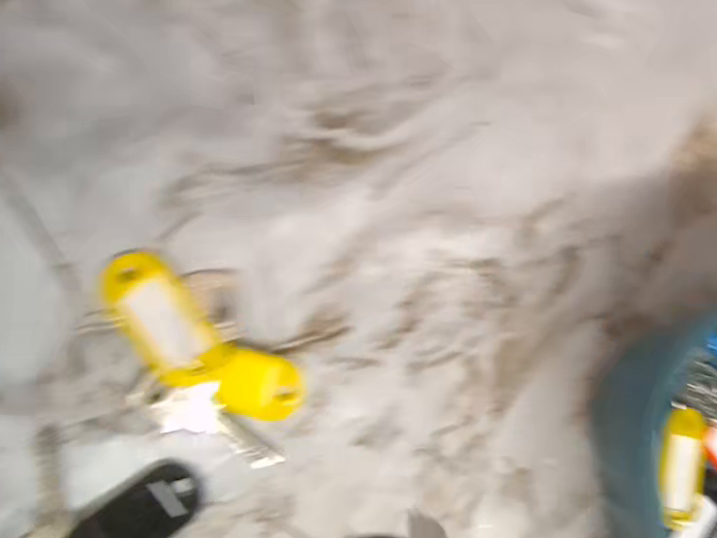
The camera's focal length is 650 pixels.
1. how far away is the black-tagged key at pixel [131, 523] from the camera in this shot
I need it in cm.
23.7 centimeters
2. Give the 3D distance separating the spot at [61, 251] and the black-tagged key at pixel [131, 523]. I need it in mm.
89 millimeters
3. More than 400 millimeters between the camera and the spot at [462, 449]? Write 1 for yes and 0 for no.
0
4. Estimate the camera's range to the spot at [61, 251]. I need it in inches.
9.6 inches
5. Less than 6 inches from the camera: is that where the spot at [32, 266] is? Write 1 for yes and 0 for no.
0
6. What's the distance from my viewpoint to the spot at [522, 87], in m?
0.265 meters
